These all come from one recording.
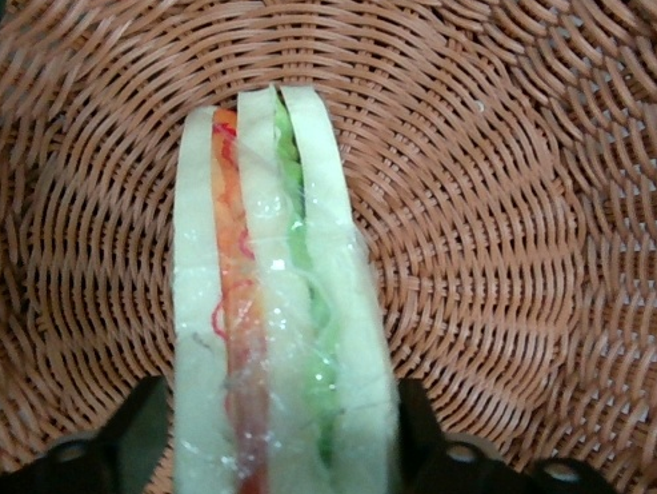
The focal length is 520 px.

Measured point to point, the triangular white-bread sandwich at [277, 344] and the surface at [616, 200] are 13.3 cm apart.
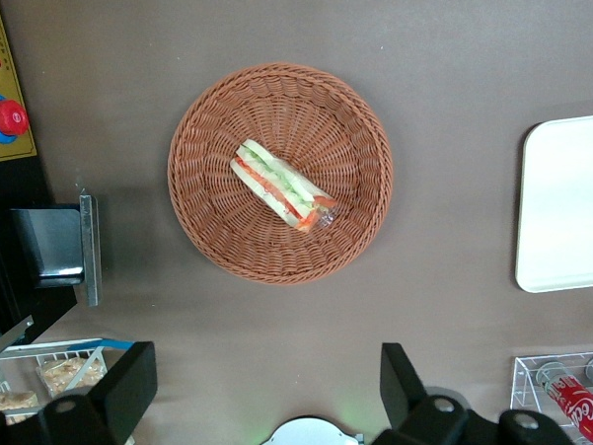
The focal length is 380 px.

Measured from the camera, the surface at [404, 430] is 9.0 cm away.
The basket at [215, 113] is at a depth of 49.8 cm.
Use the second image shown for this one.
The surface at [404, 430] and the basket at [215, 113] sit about 46.9 cm from each other.
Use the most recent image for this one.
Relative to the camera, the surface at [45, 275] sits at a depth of 52.3 cm.
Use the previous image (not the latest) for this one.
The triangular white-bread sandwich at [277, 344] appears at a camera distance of 13.8 cm.
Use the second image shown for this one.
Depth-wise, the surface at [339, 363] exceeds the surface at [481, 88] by 14.7 cm.
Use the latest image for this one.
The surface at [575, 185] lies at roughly 54.8 cm from the camera.
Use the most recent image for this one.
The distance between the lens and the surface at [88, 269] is 50.3 cm.
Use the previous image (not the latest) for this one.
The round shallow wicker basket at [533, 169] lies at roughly 19.4 cm from the camera.
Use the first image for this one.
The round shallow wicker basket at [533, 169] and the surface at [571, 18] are 5.4 cm apart.
